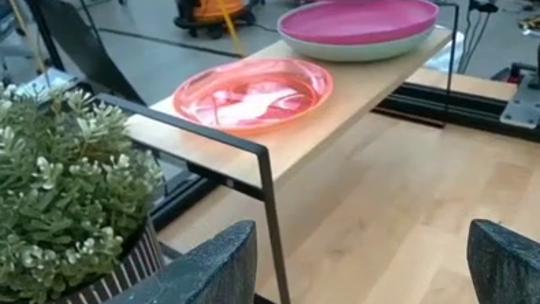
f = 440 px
Operator: For this image, is the spot at pixel (244, 25) less than 730 centimetres away from the camera? True or false?
Robot: True.
Operator: Does the spot at pixel (52, 211) appear closer to the camera than the spot at pixel (208, 125) in this picture? True or false?
Robot: True.
Operator: What is the Euclidean distance between the spot at pixel (358, 73) and the spot at pixel (208, 125), in cm?
Robot: Approx. 17.8 centimetres.
Operator: Check whether the distance from the camera to the spot at pixel (358, 73) exceeds 100 centimetres. True or false?
Robot: False.
Operator: Which one's nearer, the spot at pixel (196, 39) or the spot at pixel (539, 234)?
Robot: The spot at pixel (539, 234).
Operator: How far into the scene is the spot at pixel (395, 39), counting from the camera, in cm?
Robot: Approx. 46.5 centimetres.
Operator: How far would I have to move to get from the spot at pixel (52, 211) to the spot at pixel (196, 39) in a straight line, in cm?
Robot: Approx. 368.5 centimetres.
